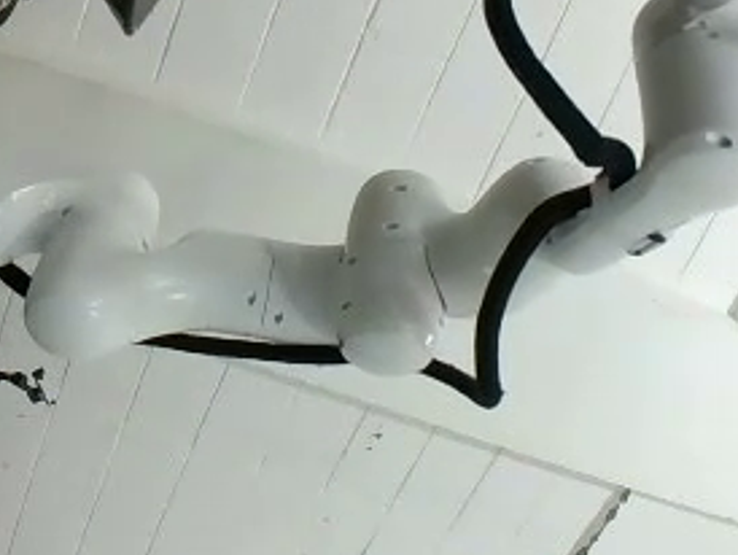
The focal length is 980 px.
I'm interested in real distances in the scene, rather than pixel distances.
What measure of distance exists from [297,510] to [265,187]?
95.4 centimetres

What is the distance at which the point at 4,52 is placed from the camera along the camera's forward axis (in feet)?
6.56

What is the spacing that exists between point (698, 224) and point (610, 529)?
3.179 feet

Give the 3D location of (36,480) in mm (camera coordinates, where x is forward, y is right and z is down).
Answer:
(2496, -896, 552)

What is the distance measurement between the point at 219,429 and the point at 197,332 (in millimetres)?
1574

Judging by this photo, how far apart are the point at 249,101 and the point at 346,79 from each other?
0.718 ft

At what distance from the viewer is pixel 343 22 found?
2.07m

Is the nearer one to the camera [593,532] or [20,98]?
[20,98]

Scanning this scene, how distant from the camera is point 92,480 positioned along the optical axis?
251.5 centimetres

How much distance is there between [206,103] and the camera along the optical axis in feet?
6.91

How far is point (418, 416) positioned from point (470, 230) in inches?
67.51

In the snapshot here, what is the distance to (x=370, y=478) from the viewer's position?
2612mm

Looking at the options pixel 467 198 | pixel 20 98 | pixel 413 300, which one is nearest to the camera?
pixel 413 300

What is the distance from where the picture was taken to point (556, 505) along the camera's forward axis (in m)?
2.72

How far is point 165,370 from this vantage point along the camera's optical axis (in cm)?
239.1

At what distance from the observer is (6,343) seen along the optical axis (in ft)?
7.42

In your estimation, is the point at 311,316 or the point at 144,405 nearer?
the point at 311,316

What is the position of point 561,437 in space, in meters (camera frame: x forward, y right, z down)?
(2.581, 0.525, 0.428)

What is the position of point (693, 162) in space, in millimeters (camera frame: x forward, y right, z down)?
(626, 218, -77)

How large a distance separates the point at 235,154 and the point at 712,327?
1313mm

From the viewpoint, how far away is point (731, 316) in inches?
98.78

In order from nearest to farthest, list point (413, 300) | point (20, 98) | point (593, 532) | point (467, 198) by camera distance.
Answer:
1. point (413, 300)
2. point (20, 98)
3. point (467, 198)
4. point (593, 532)

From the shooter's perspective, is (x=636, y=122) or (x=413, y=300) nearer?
(x=413, y=300)
